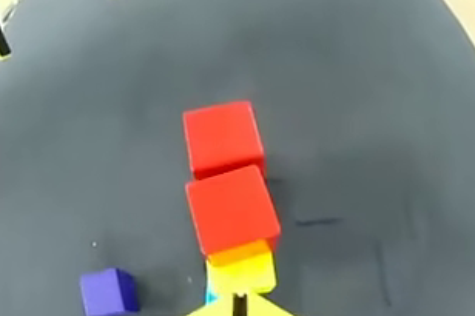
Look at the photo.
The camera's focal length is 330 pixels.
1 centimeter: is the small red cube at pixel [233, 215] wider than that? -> Yes
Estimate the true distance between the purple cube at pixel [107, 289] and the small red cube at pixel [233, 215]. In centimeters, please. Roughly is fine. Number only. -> 13
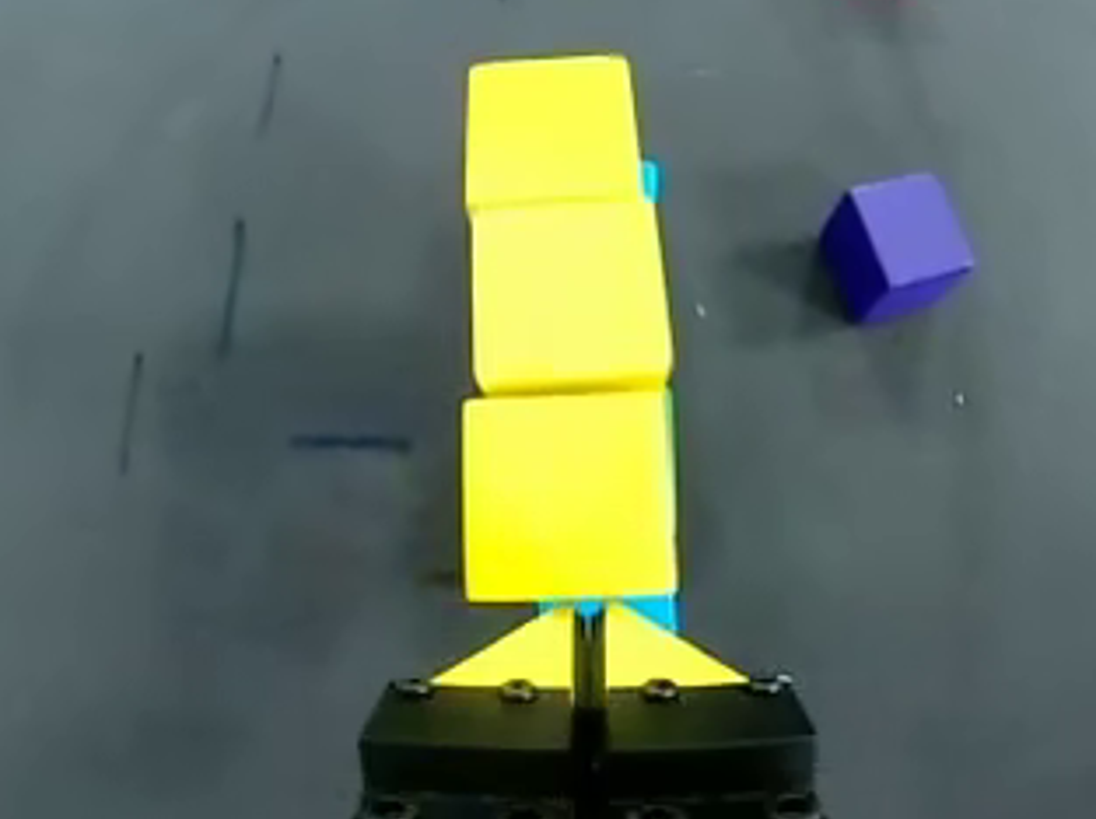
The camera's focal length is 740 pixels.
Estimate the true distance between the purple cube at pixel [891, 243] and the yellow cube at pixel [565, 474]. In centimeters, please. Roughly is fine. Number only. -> 12
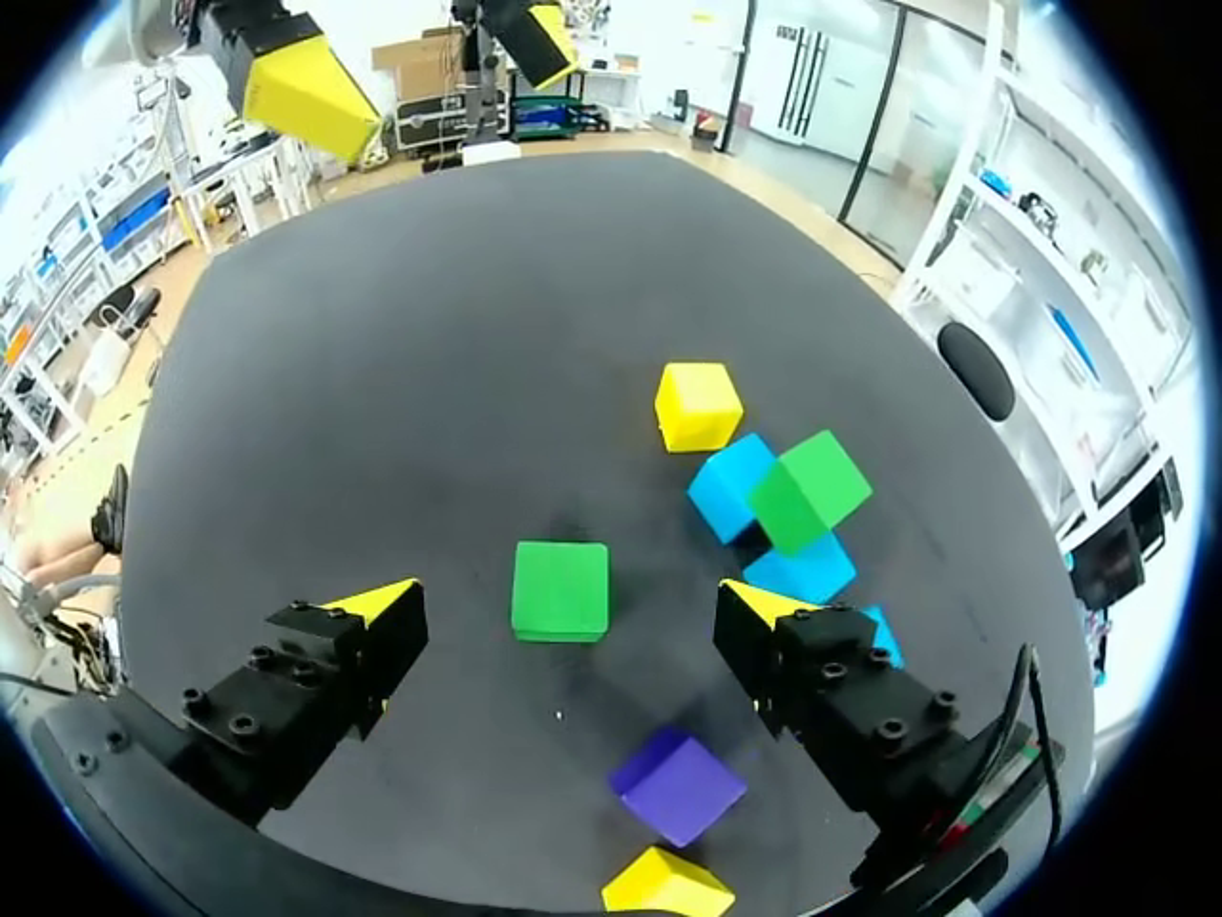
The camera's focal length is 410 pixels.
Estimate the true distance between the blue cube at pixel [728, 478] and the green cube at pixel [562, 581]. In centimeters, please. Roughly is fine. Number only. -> 7
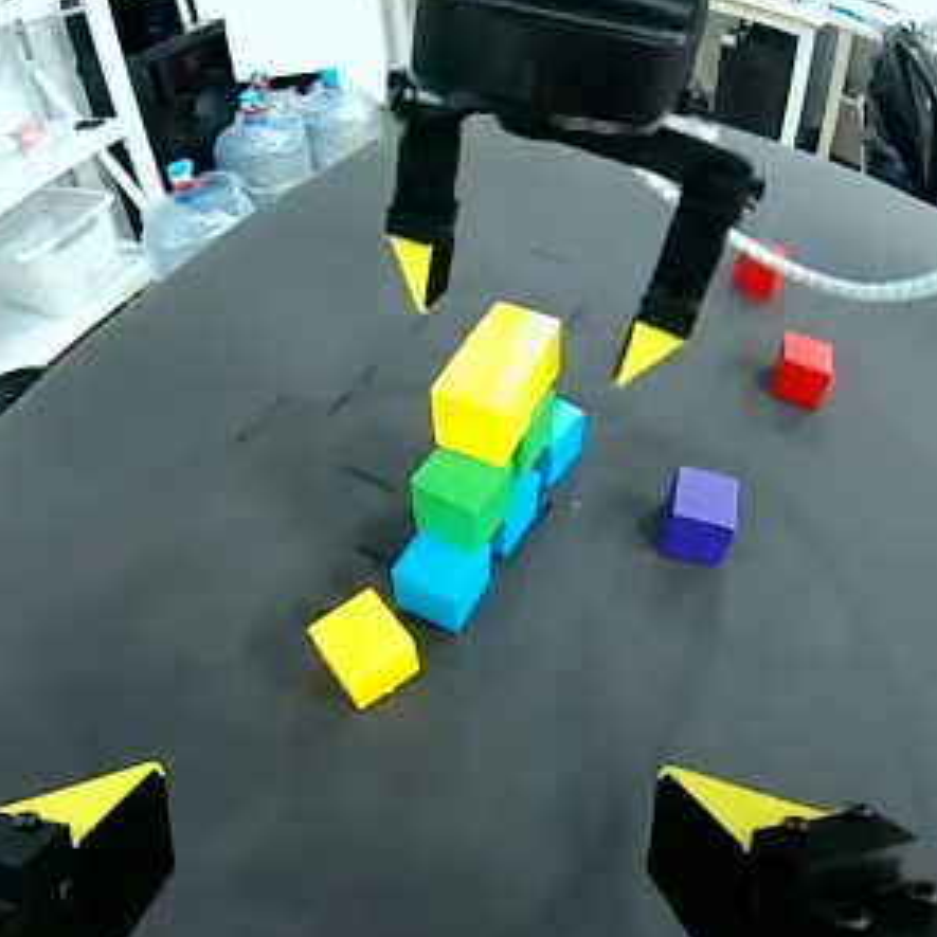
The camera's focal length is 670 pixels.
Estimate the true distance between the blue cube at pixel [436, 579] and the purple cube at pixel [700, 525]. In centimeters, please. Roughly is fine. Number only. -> 12
